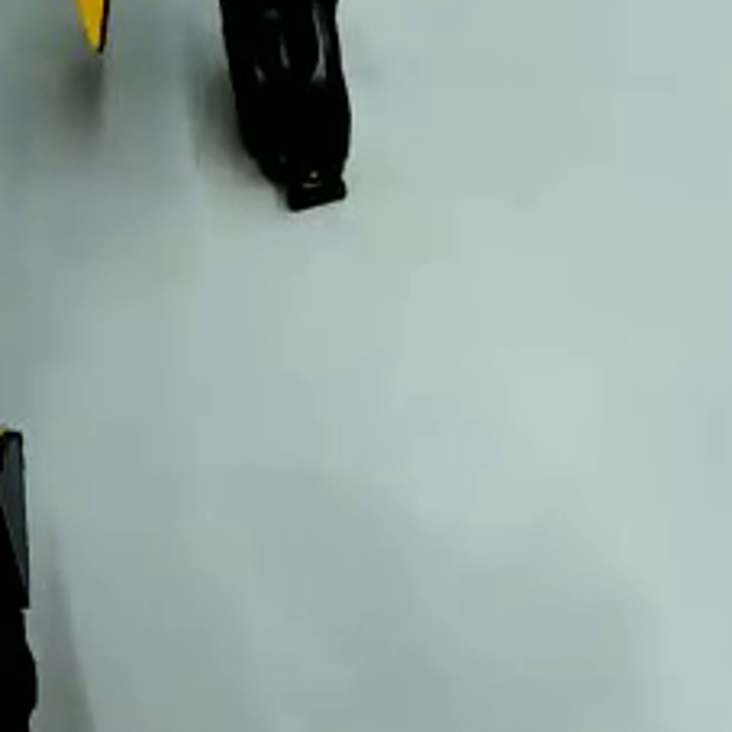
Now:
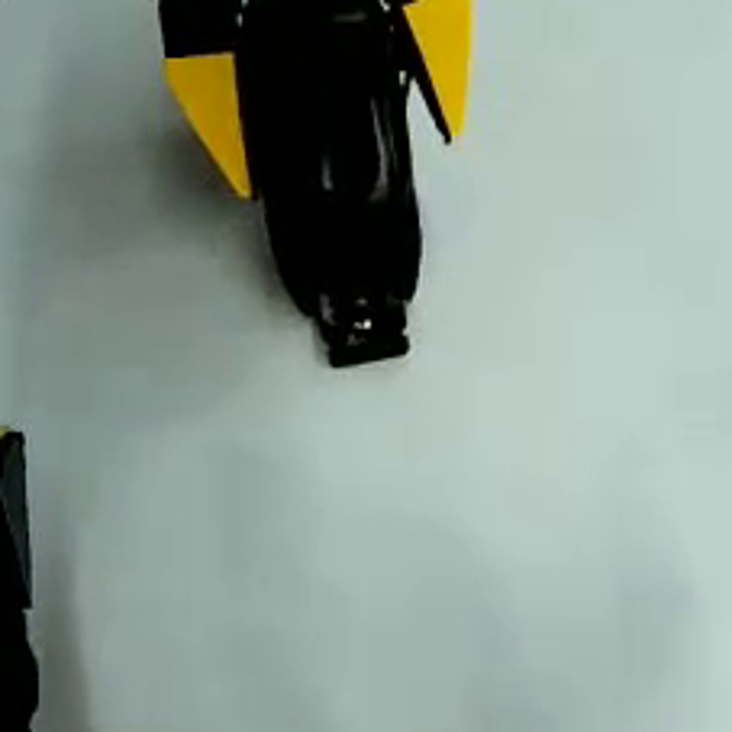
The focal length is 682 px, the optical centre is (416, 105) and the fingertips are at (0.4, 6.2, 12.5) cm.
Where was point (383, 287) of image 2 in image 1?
[325, 160]
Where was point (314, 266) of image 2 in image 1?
[277, 145]
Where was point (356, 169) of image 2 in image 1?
[302, 53]
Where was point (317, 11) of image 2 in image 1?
out of view
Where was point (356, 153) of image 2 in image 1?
[302, 42]
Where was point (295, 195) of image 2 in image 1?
[257, 81]
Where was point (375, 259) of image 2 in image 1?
[318, 131]
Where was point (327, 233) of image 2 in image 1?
[282, 109]
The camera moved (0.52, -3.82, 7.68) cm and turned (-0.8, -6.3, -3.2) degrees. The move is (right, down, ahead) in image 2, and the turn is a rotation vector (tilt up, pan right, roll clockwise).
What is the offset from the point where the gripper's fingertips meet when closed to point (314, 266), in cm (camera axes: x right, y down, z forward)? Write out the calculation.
Match in image 1: (277, 145)
Lens distortion: small
Without the rotation = (277, 145) rotated by (0.8, 6.3, 3.2) degrees = (352, 129)
Parallax in y = 129 - 266 = -137 px
Pixels from centre = 129 - 105 = 24 px
Depth = (focal length × move down - pixels from centre × move ahead) / parallax = (682 × (-3.82) - 24 × 7.68) / (-137) = (-2605.24 - 184.32) / (-137) = -2789.56 / (-137) = 20.4 cm
Right of the camera = (x - centre x) × depth / focal length = (314 - 416) × 20.4 / 682 = -3.1 cm
Down from the camera = (y - centre y) × depth / focal length = (266 - 105) × 20.4 / 682 = 4.8 cm
From the fingertips = (right, down, depth) - fingertips = (-3.1, 4.8, 20.4) - (0.4, 6.2, 12.5) = (-3.5, -1.4, 7.9) cm
Would the fingertips close on that exact spot? no
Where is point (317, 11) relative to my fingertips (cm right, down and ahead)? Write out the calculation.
Match in image 1: out of view, so can't triangulate
Estimated depth ≈ 19.5 cm
Right of the camera = (x - centre x) × depth / focal length = (317 - 416) × 19.5 / 682 = -2.8 cm
Down from the camera = (y - centre y) × depth / focal length = (11 - 105) × 19.5 / 682 = -2.7 cm
From the fingertips = (right, down, depth) - fingertips = (-2.8, -2.7, 19.5) - (0.4, 6.2, 12.5) = (-3.2, -8.9, 7.0) cm
Would the fingertips close on that exact spot? no
